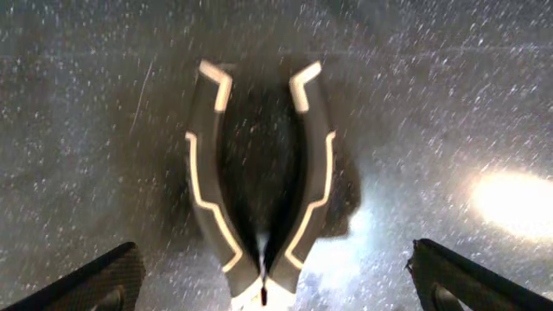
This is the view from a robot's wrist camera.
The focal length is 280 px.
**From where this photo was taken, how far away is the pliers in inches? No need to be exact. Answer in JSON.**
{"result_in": 4}

